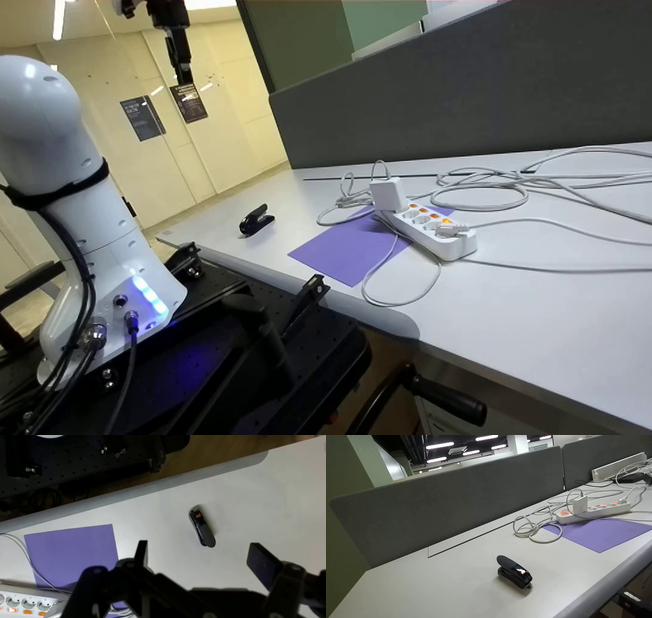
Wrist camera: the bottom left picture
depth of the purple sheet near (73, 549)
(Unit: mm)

583mm

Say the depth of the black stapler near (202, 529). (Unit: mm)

581mm

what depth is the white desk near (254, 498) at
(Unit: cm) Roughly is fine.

64cm

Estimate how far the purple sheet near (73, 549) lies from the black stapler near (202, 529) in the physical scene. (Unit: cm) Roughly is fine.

41cm

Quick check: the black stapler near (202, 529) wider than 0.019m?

Yep

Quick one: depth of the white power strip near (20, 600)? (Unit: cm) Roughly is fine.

56cm

